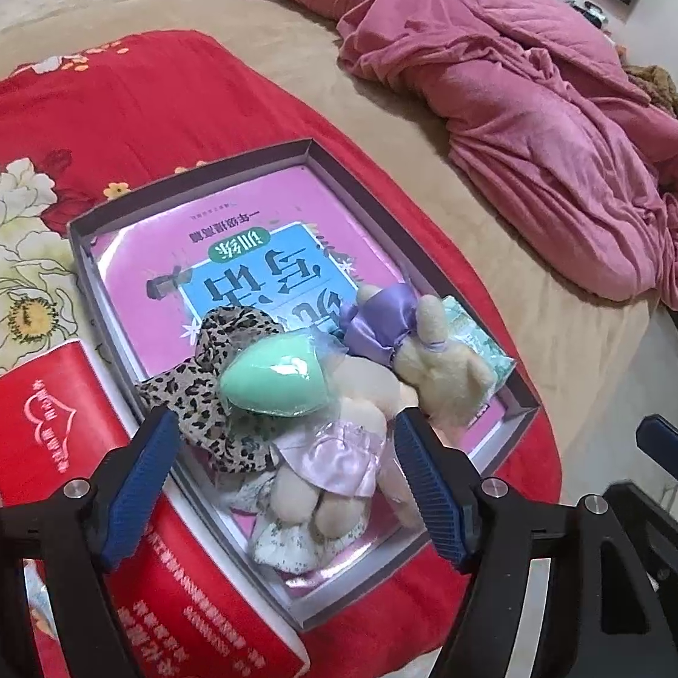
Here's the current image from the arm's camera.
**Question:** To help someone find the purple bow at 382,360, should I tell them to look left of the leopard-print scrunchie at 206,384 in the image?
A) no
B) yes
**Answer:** A

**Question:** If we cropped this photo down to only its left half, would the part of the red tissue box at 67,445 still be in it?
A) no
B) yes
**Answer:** B

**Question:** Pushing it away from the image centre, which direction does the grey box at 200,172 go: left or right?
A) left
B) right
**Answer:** A

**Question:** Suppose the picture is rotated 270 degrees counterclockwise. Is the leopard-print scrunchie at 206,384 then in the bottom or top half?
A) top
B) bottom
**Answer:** A

